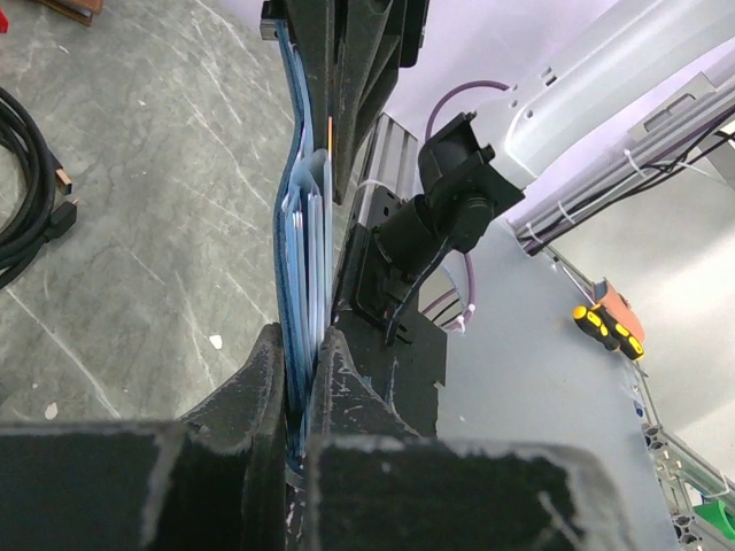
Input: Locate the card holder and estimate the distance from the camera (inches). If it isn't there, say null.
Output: (301, 230), 5.5 in
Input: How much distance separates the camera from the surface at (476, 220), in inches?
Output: Approximately 16.5 in.
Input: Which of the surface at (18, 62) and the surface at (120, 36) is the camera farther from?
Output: The surface at (120, 36).
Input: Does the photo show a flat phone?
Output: No.
